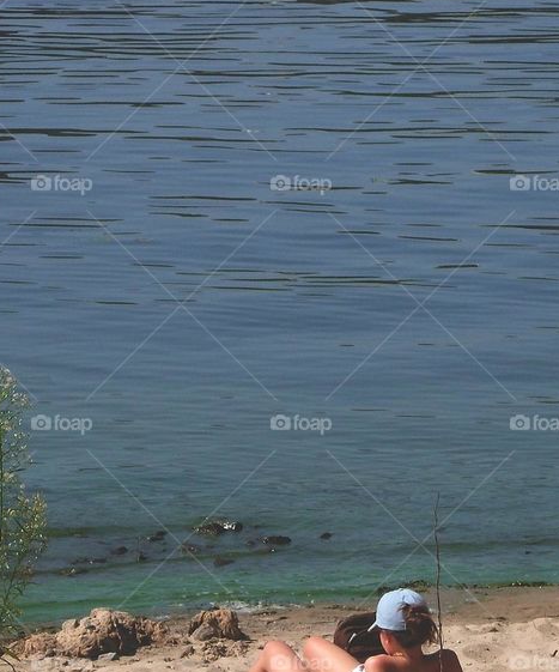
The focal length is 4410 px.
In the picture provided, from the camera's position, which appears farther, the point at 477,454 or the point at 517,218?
the point at 517,218

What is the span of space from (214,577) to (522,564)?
1795mm

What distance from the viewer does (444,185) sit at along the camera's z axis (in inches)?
1496

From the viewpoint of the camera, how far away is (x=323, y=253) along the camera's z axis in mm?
34682

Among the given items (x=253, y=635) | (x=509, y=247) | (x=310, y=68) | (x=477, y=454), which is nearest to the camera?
(x=253, y=635)

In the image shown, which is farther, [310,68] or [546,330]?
[310,68]

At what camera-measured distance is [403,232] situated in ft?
116

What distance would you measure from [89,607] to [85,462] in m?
3.54

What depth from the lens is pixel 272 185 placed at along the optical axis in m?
38.4

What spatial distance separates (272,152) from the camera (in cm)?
3986

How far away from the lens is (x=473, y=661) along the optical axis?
2057cm

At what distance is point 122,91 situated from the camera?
44.0 m

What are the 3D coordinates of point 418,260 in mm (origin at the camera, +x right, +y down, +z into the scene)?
(1073, -583, 34058)

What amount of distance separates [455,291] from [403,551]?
27.8 ft

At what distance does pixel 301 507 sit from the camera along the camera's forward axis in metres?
25.6

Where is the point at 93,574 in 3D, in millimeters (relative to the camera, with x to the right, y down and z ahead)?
(-1005, 1290, 23894)

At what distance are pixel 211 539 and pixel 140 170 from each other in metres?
14.6

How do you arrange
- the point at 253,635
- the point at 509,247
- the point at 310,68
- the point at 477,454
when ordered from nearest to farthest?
the point at 253,635 < the point at 477,454 < the point at 509,247 < the point at 310,68

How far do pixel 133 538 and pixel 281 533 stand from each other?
0.85 metres

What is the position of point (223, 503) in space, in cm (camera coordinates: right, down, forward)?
(-33, 97, 2550)

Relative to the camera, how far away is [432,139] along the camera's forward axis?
4098 centimetres

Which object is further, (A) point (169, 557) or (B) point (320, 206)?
(B) point (320, 206)

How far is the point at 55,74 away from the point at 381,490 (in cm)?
1982
